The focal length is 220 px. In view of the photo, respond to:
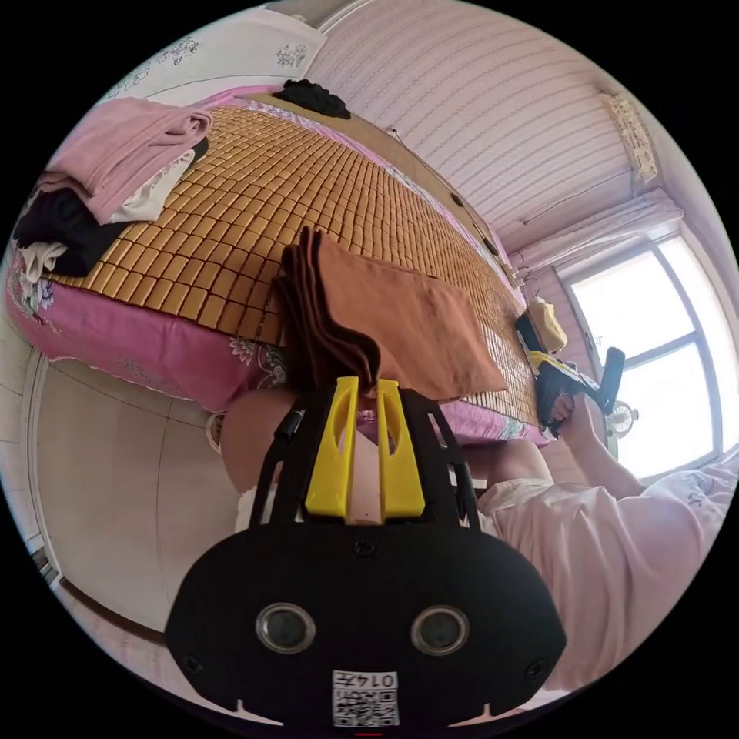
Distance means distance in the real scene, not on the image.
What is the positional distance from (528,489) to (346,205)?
0.697 m

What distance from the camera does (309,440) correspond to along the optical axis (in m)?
0.080

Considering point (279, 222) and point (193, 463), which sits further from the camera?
point (193, 463)

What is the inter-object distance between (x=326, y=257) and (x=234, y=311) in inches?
4.43

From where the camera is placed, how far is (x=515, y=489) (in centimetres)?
35.5

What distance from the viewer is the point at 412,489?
6.5 cm

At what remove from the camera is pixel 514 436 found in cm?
59.5

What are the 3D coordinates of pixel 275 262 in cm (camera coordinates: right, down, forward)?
(-12.5, -14.3, 23.4)

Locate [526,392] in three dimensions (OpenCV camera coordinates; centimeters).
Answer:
(58.6, 6.0, 70.9)

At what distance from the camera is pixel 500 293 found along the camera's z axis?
874 millimetres

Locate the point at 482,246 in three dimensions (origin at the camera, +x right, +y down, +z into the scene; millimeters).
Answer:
(600, -718, 980)

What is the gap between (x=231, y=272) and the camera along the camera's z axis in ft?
0.647

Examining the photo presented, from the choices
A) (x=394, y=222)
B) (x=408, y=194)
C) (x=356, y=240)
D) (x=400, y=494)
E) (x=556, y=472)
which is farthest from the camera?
(x=556, y=472)

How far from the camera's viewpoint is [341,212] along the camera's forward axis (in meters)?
0.343

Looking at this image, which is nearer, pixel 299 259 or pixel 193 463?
pixel 299 259

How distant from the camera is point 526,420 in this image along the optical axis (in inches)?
25.05

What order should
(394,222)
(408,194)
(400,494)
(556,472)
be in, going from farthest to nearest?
(556,472)
(408,194)
(394,222)
(400,494)

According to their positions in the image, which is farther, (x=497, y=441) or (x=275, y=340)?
(x=497, y=441)

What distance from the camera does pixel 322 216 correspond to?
0.303 metres

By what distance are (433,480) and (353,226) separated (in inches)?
16.96

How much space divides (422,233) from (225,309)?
56.5 centimetres

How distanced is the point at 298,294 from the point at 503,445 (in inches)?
26.56

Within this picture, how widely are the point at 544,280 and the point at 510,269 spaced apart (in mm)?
907
